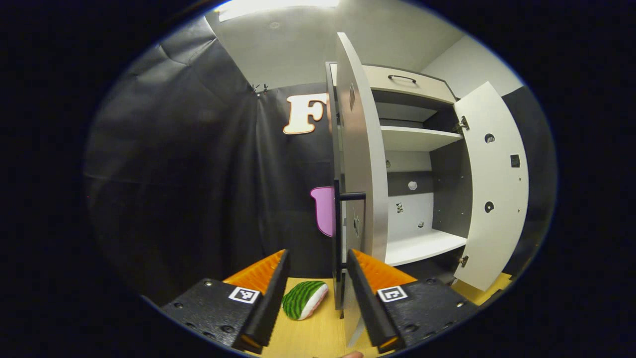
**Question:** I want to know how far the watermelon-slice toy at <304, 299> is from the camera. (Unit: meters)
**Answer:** 0.455 meters

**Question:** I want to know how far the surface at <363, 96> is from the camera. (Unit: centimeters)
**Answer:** 14.7 centimeters

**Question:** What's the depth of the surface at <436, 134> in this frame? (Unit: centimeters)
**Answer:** 39.2 centimeters

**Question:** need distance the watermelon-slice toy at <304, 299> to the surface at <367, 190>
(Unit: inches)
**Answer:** 23.6 inches

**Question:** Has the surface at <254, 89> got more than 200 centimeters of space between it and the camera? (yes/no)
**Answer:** no

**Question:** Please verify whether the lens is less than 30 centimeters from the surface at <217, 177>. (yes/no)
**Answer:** no

